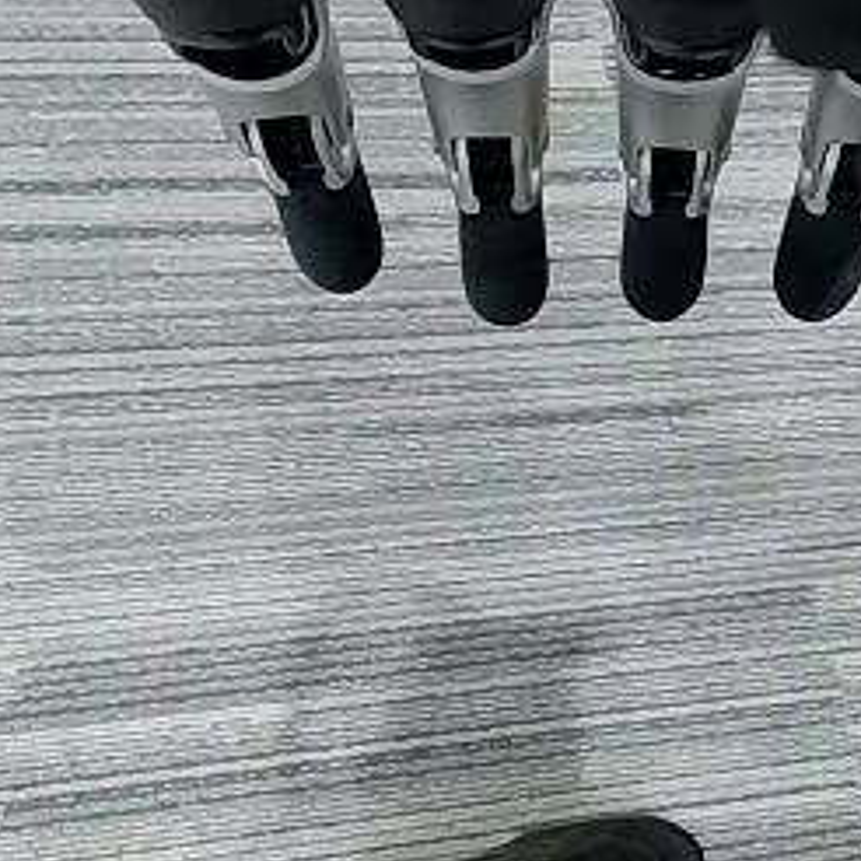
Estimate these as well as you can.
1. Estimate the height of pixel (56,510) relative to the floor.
Measured up from the floor, pixel (56,510) is at 0.0 centimeters.
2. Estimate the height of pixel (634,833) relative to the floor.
Pixel (634,833) is 1.9 centimeters above the floor.
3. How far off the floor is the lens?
The camera is 61.0 centimeters above the floor.
